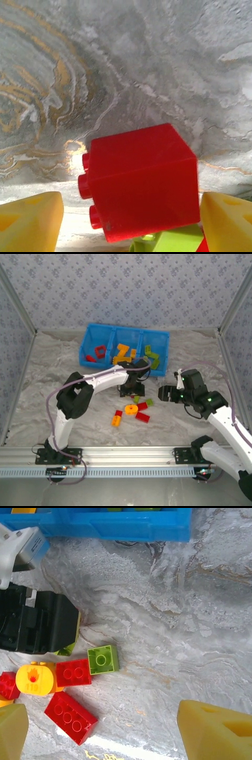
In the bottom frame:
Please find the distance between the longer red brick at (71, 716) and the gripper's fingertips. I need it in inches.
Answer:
~6.9 in
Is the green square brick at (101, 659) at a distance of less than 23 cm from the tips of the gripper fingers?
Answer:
yes
